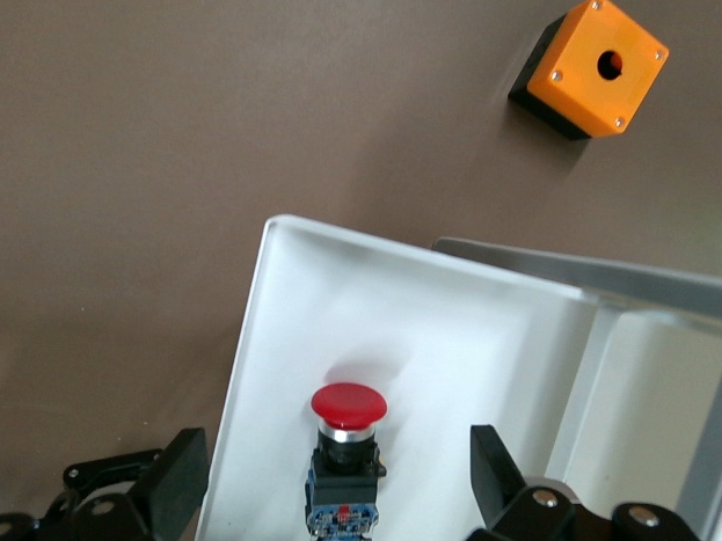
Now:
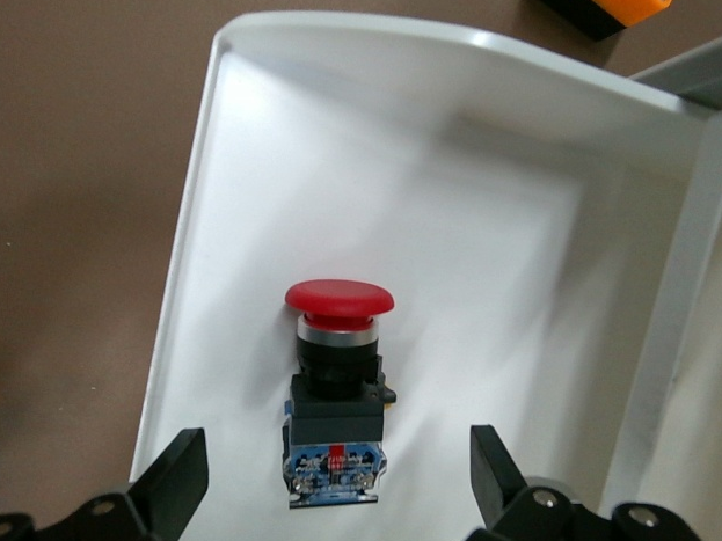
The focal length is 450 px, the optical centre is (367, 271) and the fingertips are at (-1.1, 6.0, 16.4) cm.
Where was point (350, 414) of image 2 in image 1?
[353, 485]
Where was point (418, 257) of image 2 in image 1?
[407, 367]
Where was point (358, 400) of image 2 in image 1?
[360, 475]
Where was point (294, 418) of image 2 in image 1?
[315, 487]
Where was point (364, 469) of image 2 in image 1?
[362, 521]
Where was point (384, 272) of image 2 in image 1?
[382, 378]
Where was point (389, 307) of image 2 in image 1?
[383, 413]
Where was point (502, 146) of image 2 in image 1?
[471, 287]
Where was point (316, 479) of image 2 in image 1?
[329, 527]
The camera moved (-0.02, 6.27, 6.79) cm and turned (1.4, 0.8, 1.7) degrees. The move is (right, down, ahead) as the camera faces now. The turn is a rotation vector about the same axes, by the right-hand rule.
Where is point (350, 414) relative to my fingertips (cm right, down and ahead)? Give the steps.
In image 1: (353, 485)
Lens distortion: small
With the camera's turn undone = (353, 485) rotated by (-1.4, -0.8, -1.7) degrees = (353, 499)
Parallax in y = 499 - 414 = 85 px
Pixels from centre = 499 - 271 = 228 px
Depth = (focal length * move down - pixels from centre * move ahead) / parallax = (450 * 6.27 - 228 * 6.79) / 85 = (2821.5 - 1548.12) / 85 = 1273.38 / 85 = 15.0 cm
Right of the camera = (x - centre x) * depth / focal length = (350 - 367) * 15.0 / 450 = -0.6 cm
Down from the camera = (y - centre y) * depth / focal length = (414 - 271) * 15.0 / 450 = 4.8 cm
Offset = (right, down, depth) - fingertips = (-0.6, 4.8, 15.0) - (-1.1, 6.0, 16.4) = (0.5, -1.2, -1.4) cm
Between the fingers? maybe
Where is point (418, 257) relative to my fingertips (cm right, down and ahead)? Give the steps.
In image 1: (407, 367)
Lens distortion: small
With the camera's turn undone = (407, 367) rotated by (-1.4, -0.8, -1.7) degrees = (404, 377)
Parallax in y = 377 - 257 = 120 px
Pixels from centre = 377 - 271 = 106 px
Depth = (focal length * move down - pixels from centre * move ahead) / parallax = (450 * 6.27 - 106 * 6.79) / 120 = (2821.5 - 719.74) / 120 = 2101.76 / 120 = 17.5 cm
Right of the camera = (x - centre x) * depth / focal length = (418 - 367) * 17.5 / 450 = 2.0 cm
Down from the camera = (y - centre y) * depth / focal length = (257 - 271) * 17.5 / 450 = -0.5 cm
Offset = (right, down, depth) - fingertips = (2.0, -0.5, 17.5) - (-1.1, 6.0, 16.4) = (3.1, -6.5, 1.1) cm
Between the fingers? no
